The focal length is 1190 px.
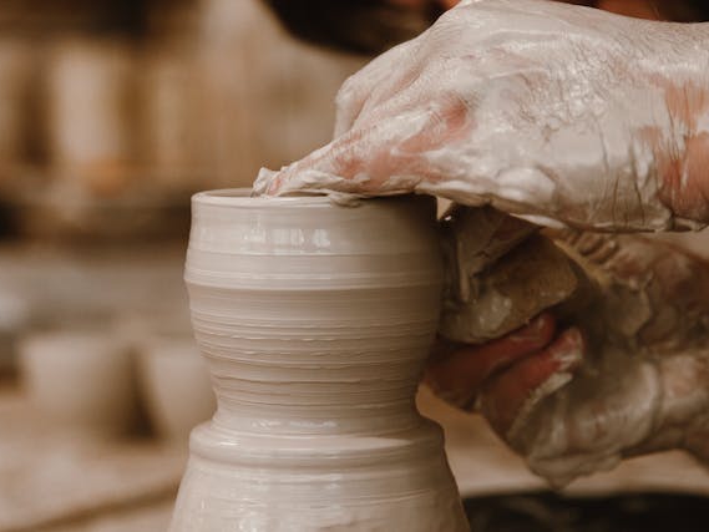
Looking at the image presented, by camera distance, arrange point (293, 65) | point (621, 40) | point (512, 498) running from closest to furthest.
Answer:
point (621, 40) < point (512, 498) < point (293, 65)

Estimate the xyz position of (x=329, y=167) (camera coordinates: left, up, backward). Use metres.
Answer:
(0.02, 0.09, -1.06)

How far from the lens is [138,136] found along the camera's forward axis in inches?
166

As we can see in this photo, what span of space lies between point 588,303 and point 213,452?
0.52 metres

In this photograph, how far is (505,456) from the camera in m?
2.43

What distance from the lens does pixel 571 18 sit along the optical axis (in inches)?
42.4

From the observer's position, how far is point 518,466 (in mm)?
2349

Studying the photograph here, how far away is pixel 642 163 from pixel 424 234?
213 millimetres

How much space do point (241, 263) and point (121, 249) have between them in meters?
2.95

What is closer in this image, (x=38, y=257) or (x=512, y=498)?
(x=512, y=498)

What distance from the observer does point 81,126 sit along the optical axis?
4.08 metres

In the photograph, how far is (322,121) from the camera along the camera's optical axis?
11.7 ft

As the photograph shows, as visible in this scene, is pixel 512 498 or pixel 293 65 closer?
pixel 512 498

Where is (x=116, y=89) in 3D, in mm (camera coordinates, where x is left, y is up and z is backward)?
(814, 605, -4097)

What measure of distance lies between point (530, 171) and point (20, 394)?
8.81 feet

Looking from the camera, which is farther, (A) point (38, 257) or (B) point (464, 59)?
(A) point (38, 257)

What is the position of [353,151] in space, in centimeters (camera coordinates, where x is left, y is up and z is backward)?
(0, 10, -105)

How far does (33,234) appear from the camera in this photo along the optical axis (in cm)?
421

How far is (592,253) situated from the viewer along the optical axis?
1509 mm

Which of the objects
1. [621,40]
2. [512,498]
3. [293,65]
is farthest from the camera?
[293,65]

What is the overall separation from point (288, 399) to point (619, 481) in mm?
1256

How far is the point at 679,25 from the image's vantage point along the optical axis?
1.09m

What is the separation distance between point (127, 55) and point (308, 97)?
885 millimetres
